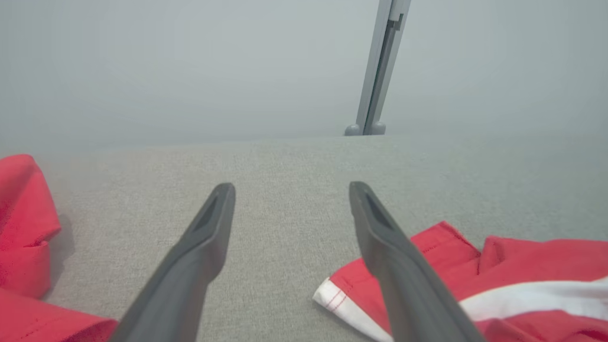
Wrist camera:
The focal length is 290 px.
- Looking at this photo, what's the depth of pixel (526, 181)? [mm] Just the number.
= 367
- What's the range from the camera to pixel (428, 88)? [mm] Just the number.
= 757
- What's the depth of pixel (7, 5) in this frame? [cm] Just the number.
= 45.0
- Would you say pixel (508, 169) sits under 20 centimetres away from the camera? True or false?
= false
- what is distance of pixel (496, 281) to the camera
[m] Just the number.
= 0.184
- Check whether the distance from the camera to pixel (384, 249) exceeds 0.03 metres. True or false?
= true
